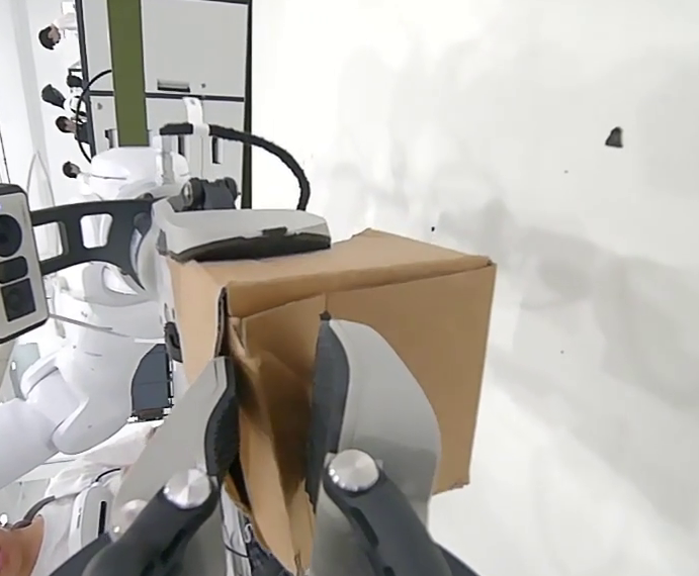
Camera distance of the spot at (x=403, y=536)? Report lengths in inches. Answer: ~2.8 in
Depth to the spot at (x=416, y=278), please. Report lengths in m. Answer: ~0.137 m
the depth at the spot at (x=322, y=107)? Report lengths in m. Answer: ~0.442 m
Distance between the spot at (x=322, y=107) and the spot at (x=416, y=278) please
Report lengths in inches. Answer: ~13.6 in
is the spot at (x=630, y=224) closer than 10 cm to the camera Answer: no
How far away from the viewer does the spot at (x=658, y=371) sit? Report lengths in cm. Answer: ~18.5 cm
